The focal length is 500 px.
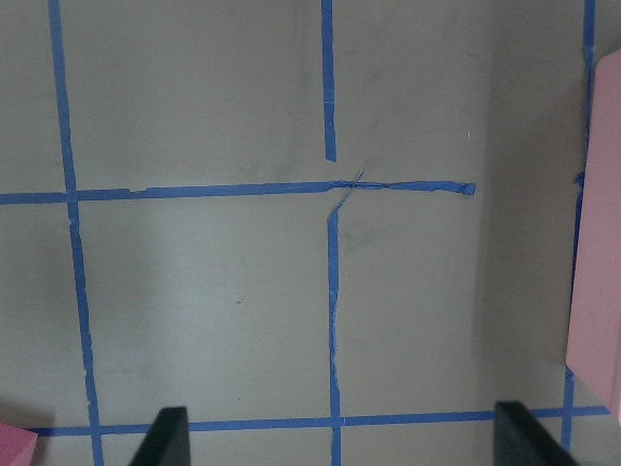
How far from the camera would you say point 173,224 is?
18.55 inches

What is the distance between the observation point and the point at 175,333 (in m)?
0.49

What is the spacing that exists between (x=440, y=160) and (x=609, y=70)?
159 mm

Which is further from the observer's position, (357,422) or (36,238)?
(357,422)

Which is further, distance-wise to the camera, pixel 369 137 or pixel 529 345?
pixel 529 345

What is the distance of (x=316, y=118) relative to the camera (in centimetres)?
46.1

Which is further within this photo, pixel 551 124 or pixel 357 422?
pixel 357 422

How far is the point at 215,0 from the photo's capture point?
44.2 cm

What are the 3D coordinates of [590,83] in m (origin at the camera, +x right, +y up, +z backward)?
(0.256, 0.136, -0.464)

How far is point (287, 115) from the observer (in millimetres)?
460

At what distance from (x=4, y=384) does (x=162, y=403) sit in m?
0.16

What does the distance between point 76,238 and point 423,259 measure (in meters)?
0.33

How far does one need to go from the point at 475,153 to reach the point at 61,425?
0.48 metres

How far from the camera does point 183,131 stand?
1.504 feet

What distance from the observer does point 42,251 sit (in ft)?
1.54

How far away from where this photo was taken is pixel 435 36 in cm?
45.4

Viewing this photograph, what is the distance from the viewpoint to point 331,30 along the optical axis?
1.477ft

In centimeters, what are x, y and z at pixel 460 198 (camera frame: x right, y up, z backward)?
(14.1, 3.2, -47.8)

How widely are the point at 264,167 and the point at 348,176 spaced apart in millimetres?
79

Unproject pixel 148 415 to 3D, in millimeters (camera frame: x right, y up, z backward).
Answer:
(-162, -183, -499)

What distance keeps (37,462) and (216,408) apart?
0.19 m
